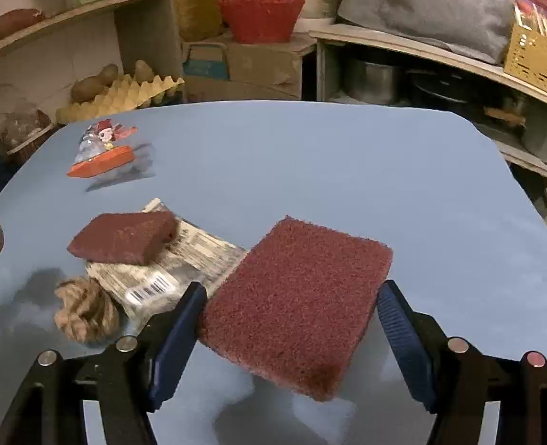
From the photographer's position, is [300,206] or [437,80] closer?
[300,206]

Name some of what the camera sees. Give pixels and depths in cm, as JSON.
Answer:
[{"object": "small brown paper wad", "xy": [86, 314], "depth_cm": 15.2}, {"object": "printed wrapper", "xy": [175, 261], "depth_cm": 20.2}]

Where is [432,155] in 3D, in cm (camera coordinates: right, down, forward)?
(18.3, -7.7, 30.0)

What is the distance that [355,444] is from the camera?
12.1cm

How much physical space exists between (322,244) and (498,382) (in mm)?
100

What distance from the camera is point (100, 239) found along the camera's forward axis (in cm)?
20.4

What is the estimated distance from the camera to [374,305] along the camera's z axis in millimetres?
116

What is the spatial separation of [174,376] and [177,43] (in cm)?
79.8

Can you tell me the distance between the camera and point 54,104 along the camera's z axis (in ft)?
2.01

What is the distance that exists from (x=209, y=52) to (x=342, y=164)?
56.9 cm

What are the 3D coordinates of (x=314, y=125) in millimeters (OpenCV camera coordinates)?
(51, -121, 352)

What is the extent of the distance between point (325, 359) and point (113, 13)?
3.365 ft

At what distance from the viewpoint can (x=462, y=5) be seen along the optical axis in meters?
0.44

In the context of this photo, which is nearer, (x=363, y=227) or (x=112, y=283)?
(x=112, y=283)

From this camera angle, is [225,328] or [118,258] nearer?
[225,328]

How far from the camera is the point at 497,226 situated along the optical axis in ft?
0.72

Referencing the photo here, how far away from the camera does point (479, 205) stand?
240 mm

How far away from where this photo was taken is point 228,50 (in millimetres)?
627
